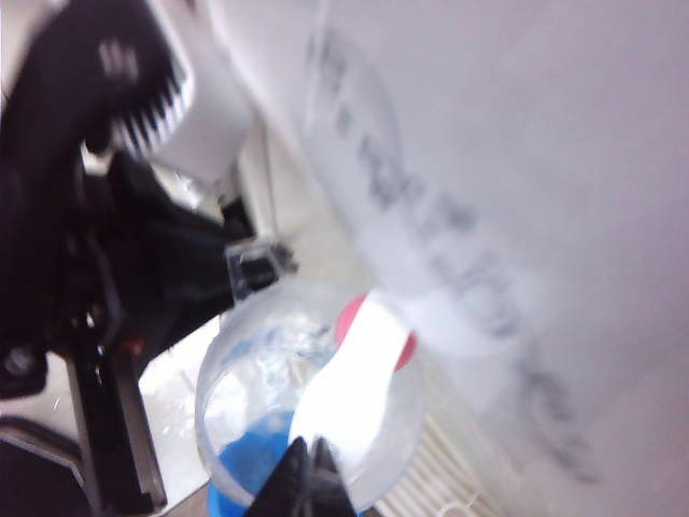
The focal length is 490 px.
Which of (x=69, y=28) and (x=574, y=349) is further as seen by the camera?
(x=69, y=28)

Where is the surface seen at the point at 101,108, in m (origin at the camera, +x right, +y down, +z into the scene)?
(-0.049, -0.029, 0.097)

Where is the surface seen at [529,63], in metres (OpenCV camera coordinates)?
(0.017, -0.018, 0.046)

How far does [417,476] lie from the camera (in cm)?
31.5

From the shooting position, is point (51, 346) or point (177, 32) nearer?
point (177, 32)

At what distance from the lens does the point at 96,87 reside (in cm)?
9.6

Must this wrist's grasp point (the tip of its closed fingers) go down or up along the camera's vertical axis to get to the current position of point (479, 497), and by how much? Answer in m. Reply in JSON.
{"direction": "down", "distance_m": 0.115}

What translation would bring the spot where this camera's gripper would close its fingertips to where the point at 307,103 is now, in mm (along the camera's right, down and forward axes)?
(0, -67, 1)

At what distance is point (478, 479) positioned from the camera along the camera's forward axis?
0.316 metres

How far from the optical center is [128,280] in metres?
0.142

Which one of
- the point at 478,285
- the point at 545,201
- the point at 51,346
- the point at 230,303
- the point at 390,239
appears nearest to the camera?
the point at 545,201

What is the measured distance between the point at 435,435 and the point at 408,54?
303 mm

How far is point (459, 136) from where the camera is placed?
6.2cm

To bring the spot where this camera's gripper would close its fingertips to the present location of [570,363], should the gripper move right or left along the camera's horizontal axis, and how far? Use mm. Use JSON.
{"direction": "right", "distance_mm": 39}

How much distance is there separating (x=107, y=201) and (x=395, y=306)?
10.9cm

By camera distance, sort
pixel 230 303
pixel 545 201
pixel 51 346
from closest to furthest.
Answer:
1. pixel 545 201
2. pixel 51 346
3. pixel 230 303

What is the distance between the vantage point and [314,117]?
9.7cm

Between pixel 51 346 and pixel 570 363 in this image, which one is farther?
pixel 51 346

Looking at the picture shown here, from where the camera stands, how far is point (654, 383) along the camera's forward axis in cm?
5.6

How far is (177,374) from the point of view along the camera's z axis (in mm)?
836

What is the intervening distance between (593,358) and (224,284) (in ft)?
0.461

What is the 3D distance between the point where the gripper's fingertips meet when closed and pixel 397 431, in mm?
64

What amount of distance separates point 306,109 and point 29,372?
0.109 metres

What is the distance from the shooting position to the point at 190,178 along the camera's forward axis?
0.119 meters

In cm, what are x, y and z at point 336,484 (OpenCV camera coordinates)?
(-0.2, 3.8, 8.2)

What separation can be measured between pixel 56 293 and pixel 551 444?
129mm

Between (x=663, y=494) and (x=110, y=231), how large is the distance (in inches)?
6.31
